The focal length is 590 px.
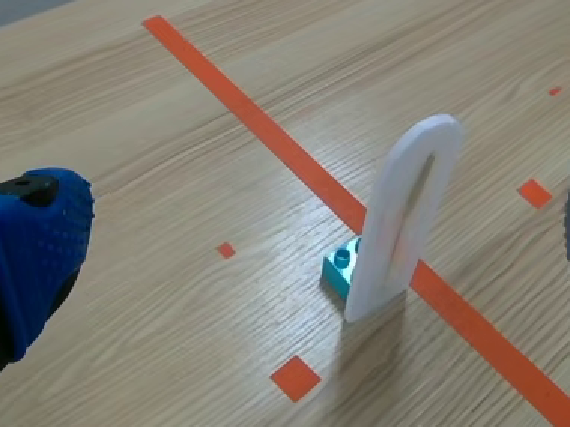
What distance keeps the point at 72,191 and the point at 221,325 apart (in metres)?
0.243

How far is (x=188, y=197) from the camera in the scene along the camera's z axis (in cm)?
38.7

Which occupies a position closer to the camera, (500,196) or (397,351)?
(397,351)

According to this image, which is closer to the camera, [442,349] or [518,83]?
[442,349]

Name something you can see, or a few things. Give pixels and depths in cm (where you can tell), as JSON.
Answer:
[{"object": "card", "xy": [406, 221], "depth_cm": 29.3}, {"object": "small teal block", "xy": [342, 269]}]

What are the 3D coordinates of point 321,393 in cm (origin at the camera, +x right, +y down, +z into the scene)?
(1.9, 9.5, 32.0)

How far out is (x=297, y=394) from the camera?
0.319 m

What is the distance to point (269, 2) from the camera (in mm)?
512

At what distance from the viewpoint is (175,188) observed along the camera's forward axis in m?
0.391

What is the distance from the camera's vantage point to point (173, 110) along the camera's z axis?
1.415ft

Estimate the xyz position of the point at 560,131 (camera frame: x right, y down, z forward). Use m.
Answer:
(0.206, -0.062, 0.439)

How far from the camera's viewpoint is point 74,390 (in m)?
0.314

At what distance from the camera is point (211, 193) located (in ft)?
1.279

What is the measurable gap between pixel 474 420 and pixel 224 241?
0.172 metres

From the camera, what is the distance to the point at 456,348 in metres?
0.338

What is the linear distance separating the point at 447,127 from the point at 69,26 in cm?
35.5

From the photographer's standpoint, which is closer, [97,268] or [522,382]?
[522,382]

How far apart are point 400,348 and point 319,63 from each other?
9.38 inches
